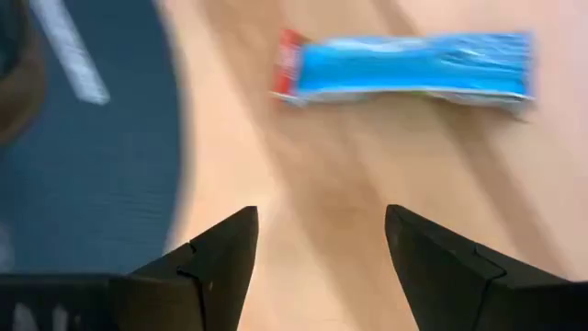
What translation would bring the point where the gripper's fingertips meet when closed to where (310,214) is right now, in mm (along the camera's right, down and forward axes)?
(-2, 7, 56)

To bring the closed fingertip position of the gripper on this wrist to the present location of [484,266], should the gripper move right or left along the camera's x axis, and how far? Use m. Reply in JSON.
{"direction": "right", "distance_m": 0.030}

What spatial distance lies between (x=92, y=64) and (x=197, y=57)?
0.256ft

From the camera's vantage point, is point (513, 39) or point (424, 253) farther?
point (513, 39)

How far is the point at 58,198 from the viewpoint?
199 millimetres

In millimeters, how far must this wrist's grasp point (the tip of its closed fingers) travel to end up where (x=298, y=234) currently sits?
61

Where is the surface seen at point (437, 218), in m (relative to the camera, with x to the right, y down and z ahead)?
(0.073, 0.026, 0.153)

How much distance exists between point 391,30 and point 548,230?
0.13 m

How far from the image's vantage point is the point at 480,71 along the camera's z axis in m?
0.13

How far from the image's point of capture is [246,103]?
17.6 centimetres

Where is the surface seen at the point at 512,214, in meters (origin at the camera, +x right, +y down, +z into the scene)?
(0.107, 0.023, 0.146)

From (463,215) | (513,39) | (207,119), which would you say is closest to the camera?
(513,39)

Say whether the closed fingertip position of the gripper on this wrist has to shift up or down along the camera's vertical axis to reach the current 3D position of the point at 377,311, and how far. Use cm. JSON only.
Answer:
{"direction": "down", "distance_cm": 5.6}

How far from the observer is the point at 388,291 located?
0.16m

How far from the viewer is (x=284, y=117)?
172 mm

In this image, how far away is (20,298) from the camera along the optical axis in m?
0.04

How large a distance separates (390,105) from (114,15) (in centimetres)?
19.0

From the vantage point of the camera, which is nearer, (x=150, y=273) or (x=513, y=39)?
(x=150, y=273)

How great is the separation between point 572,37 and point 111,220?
27.6 centimetres

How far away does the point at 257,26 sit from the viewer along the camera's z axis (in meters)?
0.18

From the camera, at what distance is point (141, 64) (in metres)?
0.19

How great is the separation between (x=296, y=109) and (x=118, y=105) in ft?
0.39

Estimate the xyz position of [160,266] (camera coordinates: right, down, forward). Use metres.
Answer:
(-0.029, 0.021, 0.063)

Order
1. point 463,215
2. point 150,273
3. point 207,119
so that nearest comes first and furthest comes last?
point 150,273 < point 463,215 < point 207,119

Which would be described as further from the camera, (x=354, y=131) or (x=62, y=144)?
(x=62, y=144)

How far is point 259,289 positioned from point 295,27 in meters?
0.15

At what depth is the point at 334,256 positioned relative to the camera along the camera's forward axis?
162 mm
